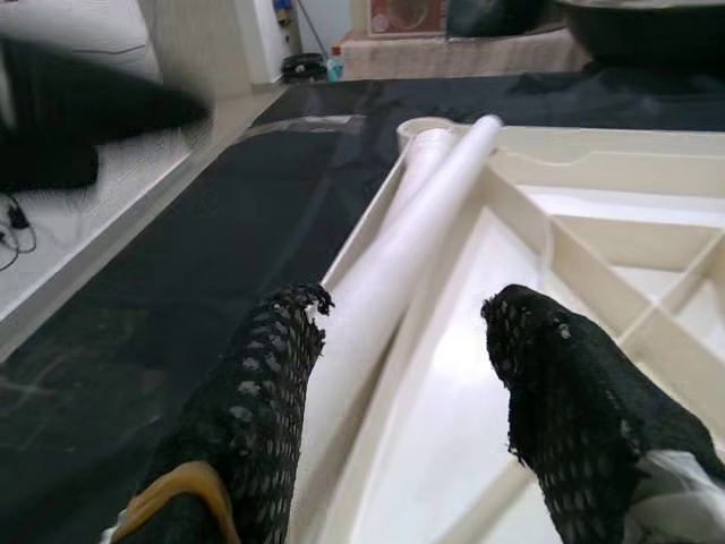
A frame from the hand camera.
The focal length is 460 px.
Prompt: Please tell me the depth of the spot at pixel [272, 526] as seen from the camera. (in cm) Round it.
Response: 6 cm, roughly.

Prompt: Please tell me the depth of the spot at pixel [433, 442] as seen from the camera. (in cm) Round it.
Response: 18 cm, roughly.

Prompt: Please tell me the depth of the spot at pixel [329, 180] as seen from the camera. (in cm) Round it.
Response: 42 cm, roughly.

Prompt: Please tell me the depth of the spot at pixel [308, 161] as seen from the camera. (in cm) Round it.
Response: 46 cm, roughly.

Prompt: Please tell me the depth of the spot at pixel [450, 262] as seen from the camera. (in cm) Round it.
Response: 28 cm, roughly.

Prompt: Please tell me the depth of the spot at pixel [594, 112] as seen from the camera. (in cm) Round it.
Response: 50 cm, roughly.

